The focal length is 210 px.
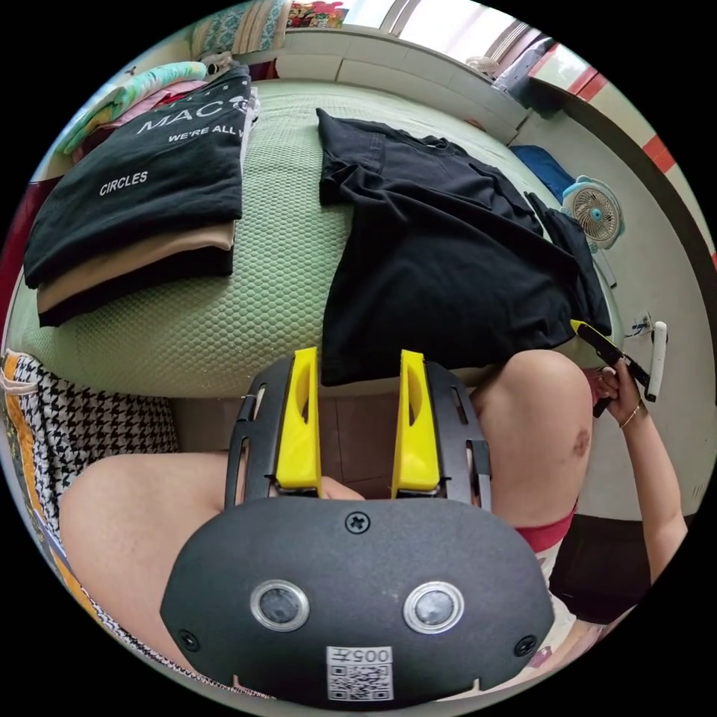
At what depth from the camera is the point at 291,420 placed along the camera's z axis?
7.9 cm

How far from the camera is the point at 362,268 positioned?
178mm

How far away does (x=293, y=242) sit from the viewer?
0.589 feet

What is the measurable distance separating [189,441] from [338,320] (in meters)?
0.62

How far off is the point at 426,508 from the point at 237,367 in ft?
0.60

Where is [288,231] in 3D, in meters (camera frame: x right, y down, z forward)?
(-0.072, -0.132, 0.179)

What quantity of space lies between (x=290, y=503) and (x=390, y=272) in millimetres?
190

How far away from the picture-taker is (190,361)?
15.4 cm

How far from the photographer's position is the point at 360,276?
179mm

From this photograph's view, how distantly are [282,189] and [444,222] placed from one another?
197 mm

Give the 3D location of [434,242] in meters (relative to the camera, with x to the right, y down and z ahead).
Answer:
(0.083, -0.135, 0.203)

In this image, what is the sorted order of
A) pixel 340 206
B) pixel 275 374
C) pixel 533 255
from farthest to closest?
pixel 533 255 → pixel 340 206 → pixel 275 374

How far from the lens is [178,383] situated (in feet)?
0.53

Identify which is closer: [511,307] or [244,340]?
[244,340]

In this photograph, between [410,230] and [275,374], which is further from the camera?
[410,230]

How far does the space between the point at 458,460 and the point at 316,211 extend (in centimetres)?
24.8

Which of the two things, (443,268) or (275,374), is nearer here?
(275,374)

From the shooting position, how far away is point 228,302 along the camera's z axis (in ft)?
0.52

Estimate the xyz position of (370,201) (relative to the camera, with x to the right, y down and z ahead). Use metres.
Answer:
(0.009, -0.142, 0.152)

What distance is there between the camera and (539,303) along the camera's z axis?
0.774 ft

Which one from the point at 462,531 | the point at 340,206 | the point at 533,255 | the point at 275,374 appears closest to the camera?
the point at 462,531

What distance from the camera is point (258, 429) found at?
0.07 metres

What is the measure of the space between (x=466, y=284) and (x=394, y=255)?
0.09 m
